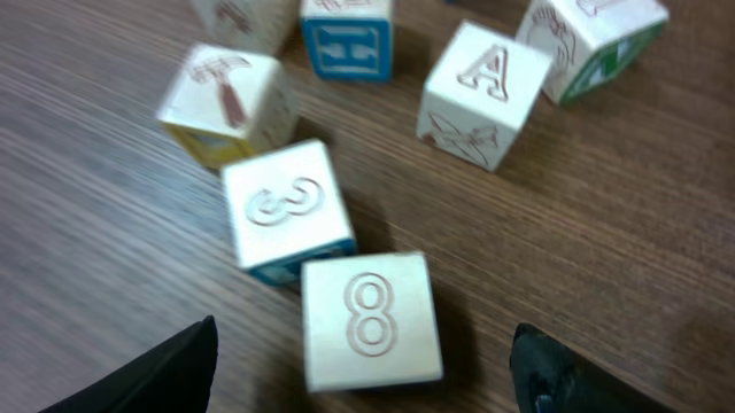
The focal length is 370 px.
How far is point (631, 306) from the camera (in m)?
0.117
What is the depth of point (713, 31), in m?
0.154
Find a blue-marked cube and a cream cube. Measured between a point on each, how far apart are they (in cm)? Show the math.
Blue-marked cube: pixel (346, 24), depth ≈ 12.7 cm
Cream cube: pixel (371, 336), depth ≈ 8.9 cm
Gap across the image ≈ 9.3 cm
Depth gap = 12.7 - 8.9 = 3.8 cm
Distance = sqrt(gap across the image^2 + depth gap^2) = sqrt(9.3^2 + 3.8^2) = 10.0 cm
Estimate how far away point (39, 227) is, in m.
0.134
